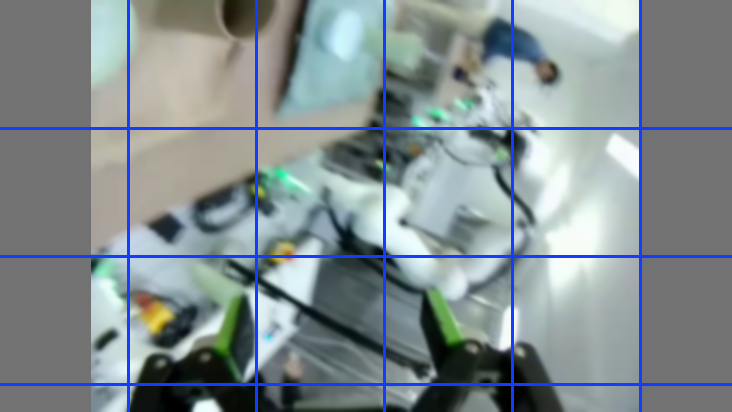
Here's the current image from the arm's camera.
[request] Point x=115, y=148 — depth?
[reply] ~0.33 m
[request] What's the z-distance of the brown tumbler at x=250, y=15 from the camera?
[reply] ~0.29 m
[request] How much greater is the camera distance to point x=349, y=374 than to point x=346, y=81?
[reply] ~2.01 m
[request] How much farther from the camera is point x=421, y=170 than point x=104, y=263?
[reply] ~2.23 m
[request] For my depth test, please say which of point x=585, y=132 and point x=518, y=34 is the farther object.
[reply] point x=585, y=132
